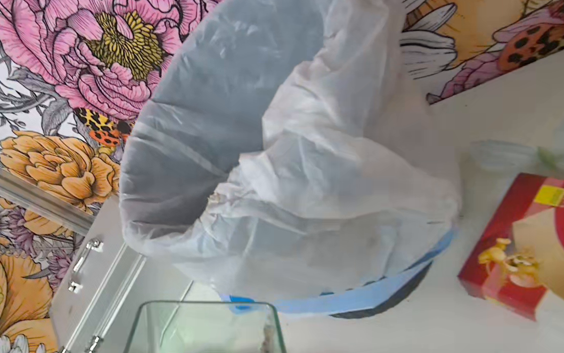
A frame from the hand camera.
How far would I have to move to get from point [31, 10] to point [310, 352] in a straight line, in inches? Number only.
20.6

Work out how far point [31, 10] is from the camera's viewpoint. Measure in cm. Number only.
39.9

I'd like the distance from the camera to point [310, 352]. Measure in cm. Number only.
41.9

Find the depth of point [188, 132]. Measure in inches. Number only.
14.8

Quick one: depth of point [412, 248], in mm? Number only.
311

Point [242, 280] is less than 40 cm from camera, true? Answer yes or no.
yes

